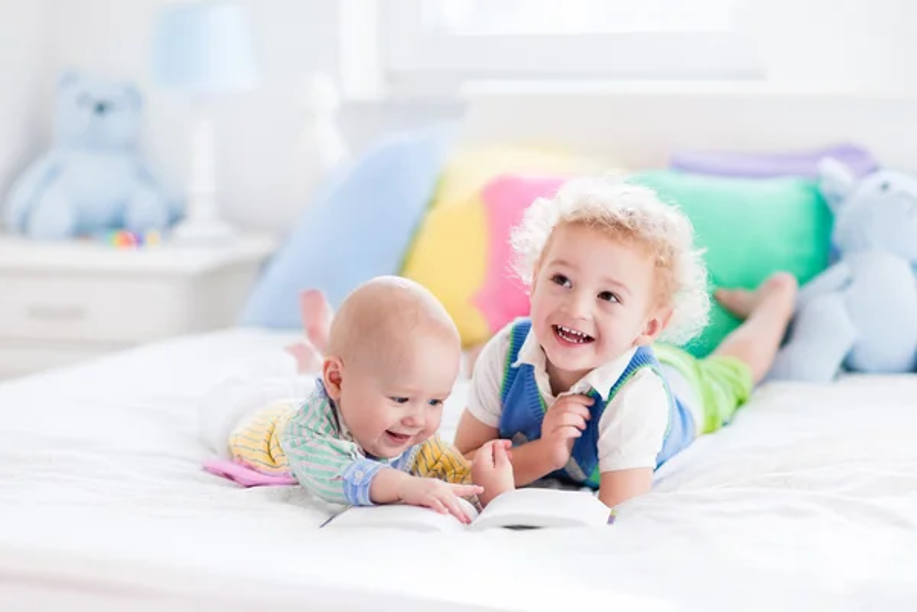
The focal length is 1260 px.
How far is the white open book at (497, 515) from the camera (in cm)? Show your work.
Edge pixels: (328, 520), (611, 511)
True size ≈ 27.2 cm
Size in the image = √((611 - 328)² + (520 - 511)²) = 283 px
Distance = focal length · true size / size in the image = 1260 · 27.2 / 283 = 121.1 cm
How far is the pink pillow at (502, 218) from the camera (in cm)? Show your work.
Edge pixels: (533, 176), (489, 333)
True size ≈ 30.0 cm
Size in the image = √((533 - 489)² + (333 - 176)²) = 163 px
Distance = focal length · true size / size in the image = 1260 · 30.0 / 163 = 231.9 cm
